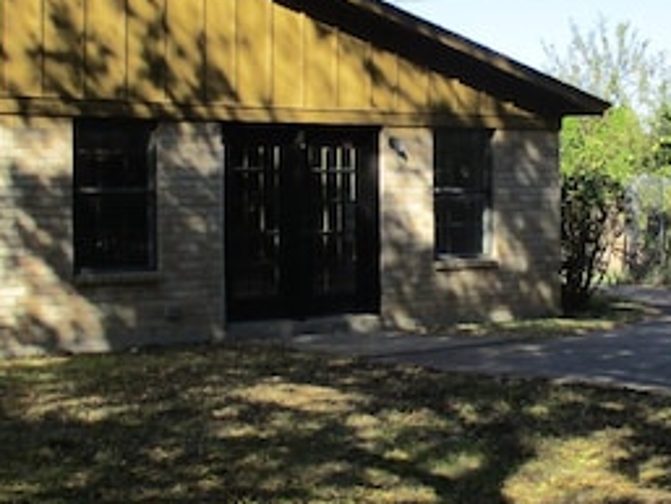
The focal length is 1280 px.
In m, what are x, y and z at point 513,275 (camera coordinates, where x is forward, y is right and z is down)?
(17.17, 2.40, 0.32)

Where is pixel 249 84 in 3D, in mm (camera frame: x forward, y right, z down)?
(15042, -984, -1941)

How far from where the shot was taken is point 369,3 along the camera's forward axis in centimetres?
1548

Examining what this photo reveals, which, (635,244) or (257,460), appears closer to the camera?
(257,460)

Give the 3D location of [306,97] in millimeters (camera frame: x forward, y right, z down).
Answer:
(15442, -332, -1845)

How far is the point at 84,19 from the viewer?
14.0 metres

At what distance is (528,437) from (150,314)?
6787mm

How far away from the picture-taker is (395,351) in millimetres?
13984

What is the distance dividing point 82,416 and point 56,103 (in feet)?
16.0

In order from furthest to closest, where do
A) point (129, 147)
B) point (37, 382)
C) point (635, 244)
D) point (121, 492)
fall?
point (635, 244)
point (129, 147)
point (37, 382)
point (121, 492)

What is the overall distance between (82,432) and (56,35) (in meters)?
5.87

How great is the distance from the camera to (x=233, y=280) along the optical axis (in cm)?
1537

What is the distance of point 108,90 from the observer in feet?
46.5

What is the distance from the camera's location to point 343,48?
51.4 ft

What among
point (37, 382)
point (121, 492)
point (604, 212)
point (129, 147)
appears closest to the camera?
point (121, 492)

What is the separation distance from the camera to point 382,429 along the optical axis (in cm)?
915

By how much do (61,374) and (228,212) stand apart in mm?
3480

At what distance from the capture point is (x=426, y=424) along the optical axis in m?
9.31

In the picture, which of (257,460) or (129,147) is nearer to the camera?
(257,460)

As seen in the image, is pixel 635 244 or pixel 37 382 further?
pixel 635 244

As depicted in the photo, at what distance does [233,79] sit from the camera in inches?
588

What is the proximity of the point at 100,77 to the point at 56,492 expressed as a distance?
7.47 m

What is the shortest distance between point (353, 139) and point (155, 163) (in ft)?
8.89
